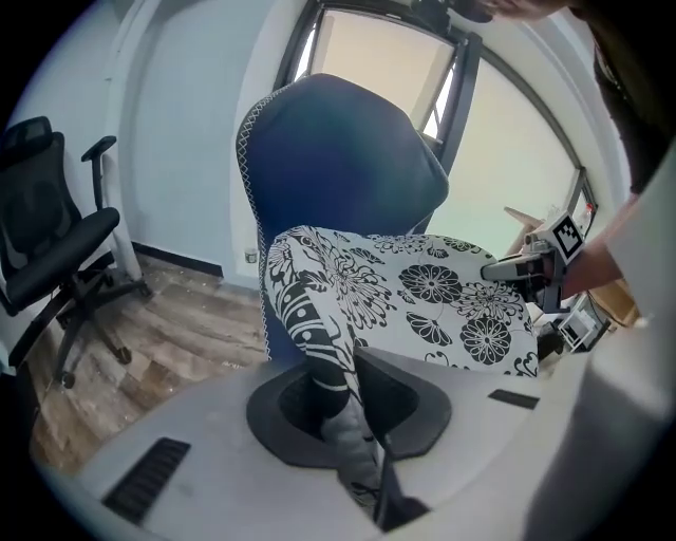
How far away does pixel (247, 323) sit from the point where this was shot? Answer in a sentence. Pixel (247, 323) lies at roughly 60.6cm from the camera.
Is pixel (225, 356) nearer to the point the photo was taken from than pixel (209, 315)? Yes
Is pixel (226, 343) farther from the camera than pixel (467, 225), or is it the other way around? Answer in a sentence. As for pixel (226, 343) and pixel (467, 225), the farther away is pixel (467, 225).
